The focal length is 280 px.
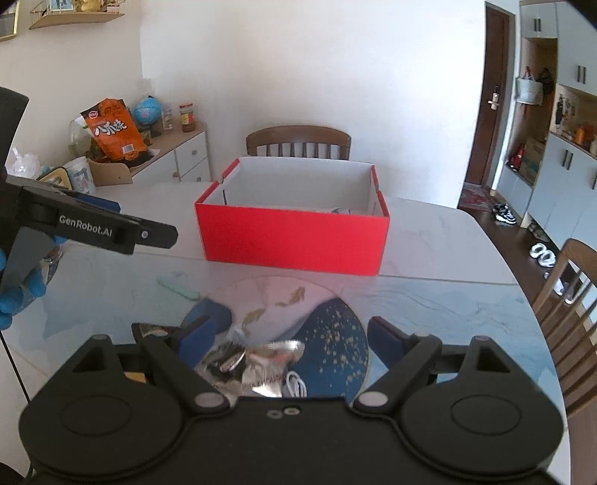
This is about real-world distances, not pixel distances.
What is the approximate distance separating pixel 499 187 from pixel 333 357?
10.144ft

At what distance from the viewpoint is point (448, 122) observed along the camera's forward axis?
1.01 metres

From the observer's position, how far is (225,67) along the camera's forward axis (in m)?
1.01

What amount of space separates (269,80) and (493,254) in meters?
1.08

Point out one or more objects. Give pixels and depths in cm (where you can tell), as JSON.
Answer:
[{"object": "white cable", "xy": [296, 384]}, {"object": "crinkled foil wrapper", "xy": [268, 358], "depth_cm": 25.7}]

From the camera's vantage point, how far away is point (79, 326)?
0.32m

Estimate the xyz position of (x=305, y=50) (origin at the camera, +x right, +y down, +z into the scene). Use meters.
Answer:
(0.052, -0.857, 0.933)

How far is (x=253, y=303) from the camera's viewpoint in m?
0.38

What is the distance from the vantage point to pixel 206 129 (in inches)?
47.86

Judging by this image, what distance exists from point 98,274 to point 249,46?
108.8 cm

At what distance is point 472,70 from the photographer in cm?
81.9

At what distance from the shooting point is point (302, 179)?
54.8cm

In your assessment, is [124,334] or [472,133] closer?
[124,334]

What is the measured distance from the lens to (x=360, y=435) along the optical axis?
0.04 metres

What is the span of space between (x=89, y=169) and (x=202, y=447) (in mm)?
927

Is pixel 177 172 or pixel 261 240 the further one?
pixel 177 172

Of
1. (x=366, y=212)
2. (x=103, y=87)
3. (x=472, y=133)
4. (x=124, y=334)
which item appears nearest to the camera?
(x=124, y=334)

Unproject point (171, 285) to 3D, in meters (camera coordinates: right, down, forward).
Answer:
(-0.189, 0.048, 0.401)
